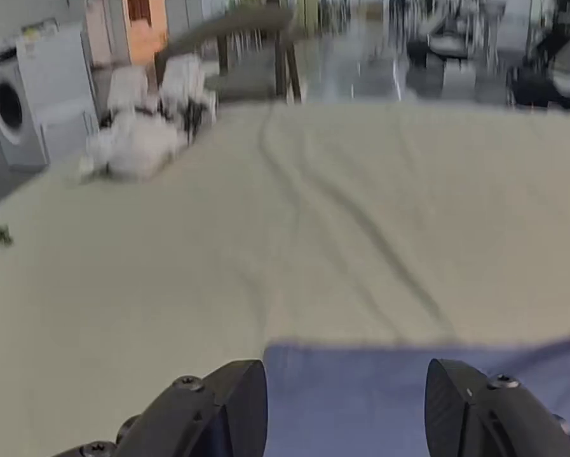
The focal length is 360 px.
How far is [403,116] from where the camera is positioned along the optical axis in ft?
2.756

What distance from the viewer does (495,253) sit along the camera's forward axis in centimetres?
39.6

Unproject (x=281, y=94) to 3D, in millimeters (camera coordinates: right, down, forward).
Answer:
(-22, -511, 1322)

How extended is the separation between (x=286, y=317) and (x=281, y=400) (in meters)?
0.094

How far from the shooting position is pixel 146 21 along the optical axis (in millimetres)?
6232

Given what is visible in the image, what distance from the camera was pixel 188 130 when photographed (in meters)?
0.848

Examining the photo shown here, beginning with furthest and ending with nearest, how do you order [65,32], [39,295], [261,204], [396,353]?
[65,32] > [261,204] > [39,295] > [396,353]

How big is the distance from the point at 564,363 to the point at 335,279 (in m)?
0.259

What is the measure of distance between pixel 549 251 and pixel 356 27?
7.351m

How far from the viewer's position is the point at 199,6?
5.911m

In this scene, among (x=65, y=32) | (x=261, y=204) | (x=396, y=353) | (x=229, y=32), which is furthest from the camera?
(x=65, y=32)

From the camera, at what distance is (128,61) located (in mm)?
6674

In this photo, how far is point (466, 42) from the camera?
3364 mm

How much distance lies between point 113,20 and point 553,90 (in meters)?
7.686

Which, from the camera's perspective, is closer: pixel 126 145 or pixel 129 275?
pixel 129 275

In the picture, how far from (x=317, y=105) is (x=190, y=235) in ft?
2.089

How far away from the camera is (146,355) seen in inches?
13.29

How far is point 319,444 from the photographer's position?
0.249 metres

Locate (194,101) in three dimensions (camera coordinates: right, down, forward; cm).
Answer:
(-23.9, -31.6, 86.9)

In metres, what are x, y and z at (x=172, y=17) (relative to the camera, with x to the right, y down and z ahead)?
(-2.354, -4.033, 6.116)

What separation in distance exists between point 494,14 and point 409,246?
414.3 cm

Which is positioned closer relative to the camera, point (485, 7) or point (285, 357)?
point (285, 357)
